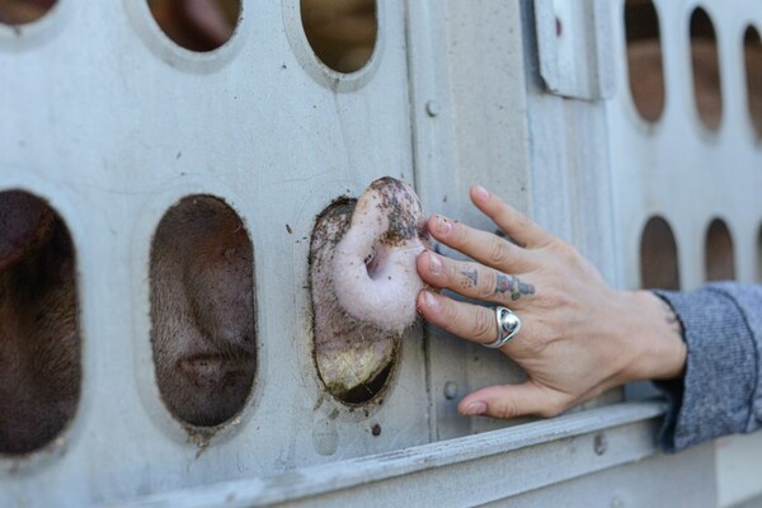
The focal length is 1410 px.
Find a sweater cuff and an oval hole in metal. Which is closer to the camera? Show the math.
Sweater cuff: pixel (709, 370), depth ≈ 103.9 cm
Oval hole in metal: pixel (203, 310), depth ≈ 91.1 cm
Compare the depths: 91.1 < 103.9
Closer to the camera: oval hole in metal
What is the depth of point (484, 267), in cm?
89.2
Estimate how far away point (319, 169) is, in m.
0.88
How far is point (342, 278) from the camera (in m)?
0.83
